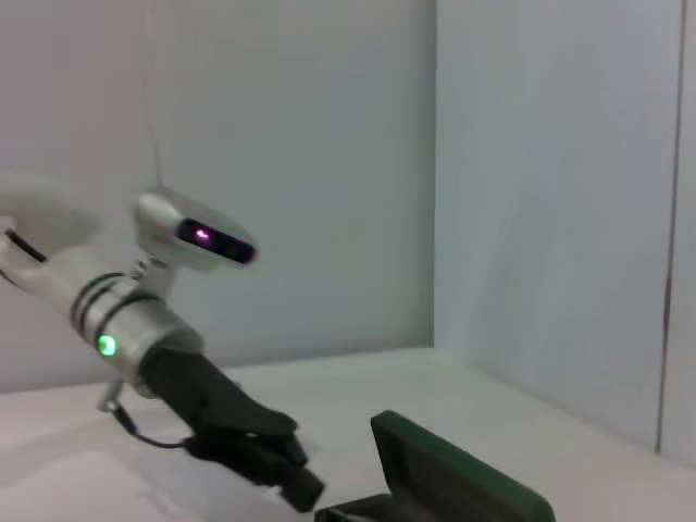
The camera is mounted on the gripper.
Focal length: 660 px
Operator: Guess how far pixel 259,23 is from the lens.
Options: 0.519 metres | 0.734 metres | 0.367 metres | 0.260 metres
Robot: 0.734 metres
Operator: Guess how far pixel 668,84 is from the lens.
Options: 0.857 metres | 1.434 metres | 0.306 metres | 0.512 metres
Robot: 0.512 metres
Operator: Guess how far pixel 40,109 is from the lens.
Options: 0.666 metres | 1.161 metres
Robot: 0.666 metres
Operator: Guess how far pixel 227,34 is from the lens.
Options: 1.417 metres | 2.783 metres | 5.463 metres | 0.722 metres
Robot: 0.722 metres
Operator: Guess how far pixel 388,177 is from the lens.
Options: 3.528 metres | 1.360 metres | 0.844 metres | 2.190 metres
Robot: 0.844 metres
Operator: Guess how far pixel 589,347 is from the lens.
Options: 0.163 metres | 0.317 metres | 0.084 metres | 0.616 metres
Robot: 0.616 metres
